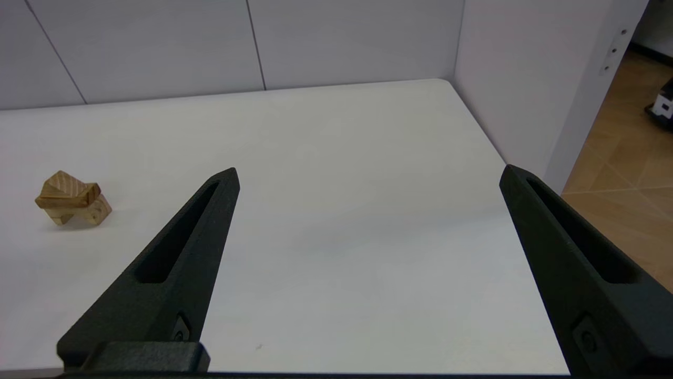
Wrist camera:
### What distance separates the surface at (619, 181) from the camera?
Estimated at 178.4 cm.

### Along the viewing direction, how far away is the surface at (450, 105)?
Maybe 59.4 cm.

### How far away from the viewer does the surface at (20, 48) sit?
Estimated at 65.1 cm.

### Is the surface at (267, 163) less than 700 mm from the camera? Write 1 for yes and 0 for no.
1

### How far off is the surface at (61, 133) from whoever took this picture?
61.8 cm from the camera.

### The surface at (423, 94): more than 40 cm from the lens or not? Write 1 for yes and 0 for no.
1

